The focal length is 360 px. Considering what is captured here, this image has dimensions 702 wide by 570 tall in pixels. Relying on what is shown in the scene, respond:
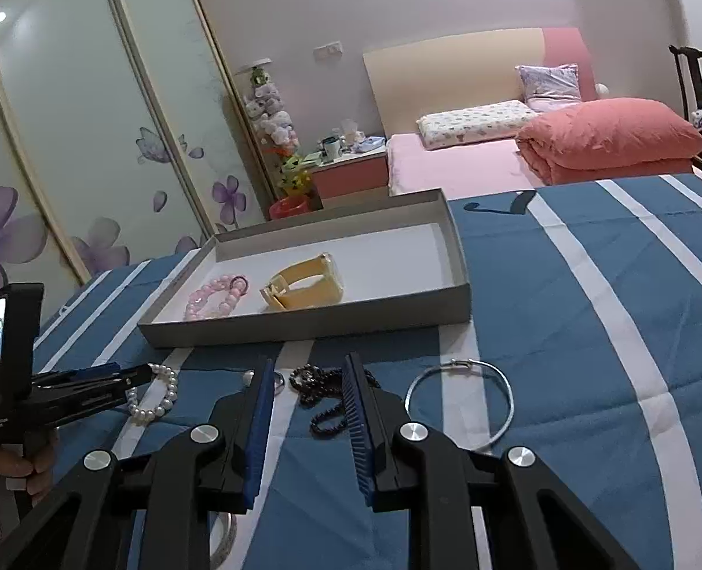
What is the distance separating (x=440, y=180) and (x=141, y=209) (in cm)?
122.3

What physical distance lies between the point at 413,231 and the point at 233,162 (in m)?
1.895

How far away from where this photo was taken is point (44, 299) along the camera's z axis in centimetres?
75.9

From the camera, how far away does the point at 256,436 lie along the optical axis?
7.8 cm

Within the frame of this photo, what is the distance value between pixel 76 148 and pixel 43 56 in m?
0.415

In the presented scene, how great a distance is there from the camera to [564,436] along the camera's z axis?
0.165 m

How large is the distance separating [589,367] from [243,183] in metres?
2.185

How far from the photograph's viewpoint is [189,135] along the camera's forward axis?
5.212ft

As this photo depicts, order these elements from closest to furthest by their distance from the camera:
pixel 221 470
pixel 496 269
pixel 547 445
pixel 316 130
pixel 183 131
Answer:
1. pixel 221 470
2. pixel 547 445
3. pixel 496 269
4. pixel 183 131
5. pixel 316 130

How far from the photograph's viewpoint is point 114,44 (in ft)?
3.475

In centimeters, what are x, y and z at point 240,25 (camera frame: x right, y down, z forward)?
(-66.7, -170.2, 179.9)

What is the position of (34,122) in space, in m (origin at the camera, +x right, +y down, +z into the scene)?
(-1.016, -0.537, 0.728)

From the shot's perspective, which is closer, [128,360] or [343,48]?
[128,360]

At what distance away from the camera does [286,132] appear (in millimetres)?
2035

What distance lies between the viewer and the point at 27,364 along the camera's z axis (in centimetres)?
15.7

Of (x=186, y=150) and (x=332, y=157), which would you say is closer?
(x=186, y=150)

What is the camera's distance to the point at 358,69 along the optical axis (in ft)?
6.347

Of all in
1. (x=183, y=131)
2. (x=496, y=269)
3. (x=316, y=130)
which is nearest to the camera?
(x=496, y=269)

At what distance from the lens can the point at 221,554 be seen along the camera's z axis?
0.493ft

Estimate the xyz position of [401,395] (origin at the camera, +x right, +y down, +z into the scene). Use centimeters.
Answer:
(3.5, 7.3, 22.9)

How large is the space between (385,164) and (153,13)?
1.582 m

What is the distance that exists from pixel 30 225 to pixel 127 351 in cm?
80.2

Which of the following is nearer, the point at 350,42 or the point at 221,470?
the point at 221,470
